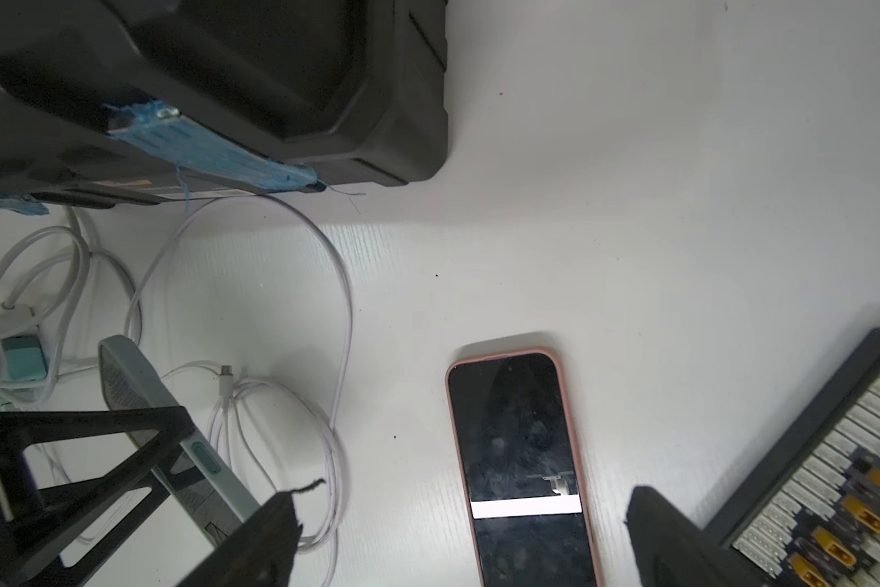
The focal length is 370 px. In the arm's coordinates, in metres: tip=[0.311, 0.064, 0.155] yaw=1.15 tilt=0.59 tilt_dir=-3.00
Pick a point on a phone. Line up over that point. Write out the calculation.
Phone: pixel (511, 415)
Where the gripper would land: (538, 401)
Gap right in the picture ≈ -0.017 m
Gap up in the picture ≈ -0.010 m
Picture right, in the arm's axes = (cos(yaw), sin(yaw)) = (cos(1.15), sin(1.15)) = (0.408, 0.913)
Picture up, in the arm's axes = (-sin(yaw), cos(yaw)) = (-0.913, 0.408)
Move = gap right × picture right + gap up × picture up = -0.017 × (0.408, 0.913) + (-0.010) × (-0.913, 0.408) = (0.002, -0.020) m
Target = tip + move = (0.311, 0.064) + (0.002, -0.020) = (0.313, 0.044) m
Distance to move = √(0.002² + (-0.020)²) = 0.02010 m
Lined up before moving (within 0.02 m)? 0.02010 ≥ 0.02, so no
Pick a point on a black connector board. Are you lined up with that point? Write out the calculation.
Black connector board: pixel (860, 512)
Where the gripper would land: (538, 401)
Gap right in the picture ≈ 0.143 m
Gap up in the picture ≈ -0.033 m
Picture right, in the arm's axes = (cos(yaw), sin(yaw)) = (cos(1.15), sin(1.15)) = (0.408, 0.913)
Picture up, in the arm's axes = (-sin(yaw), cos(yaw)) = (-0.913, 0.408)
Move = gap right × picture right + gap up × picture up = 0.143 × (0.408, 0.913) + (-0.033) × (-0.913, 0.408) = (0.088, 0.117) m
Target = tip + move = (0.311, 0.064) + (0.088, 0.117) = (0.399, 0.181) m
Distance to move = √(0.088² + 0.117²) = 0.146 m
Lined up (within 0.02 m)? 0.146 ≥ 0.02, so no
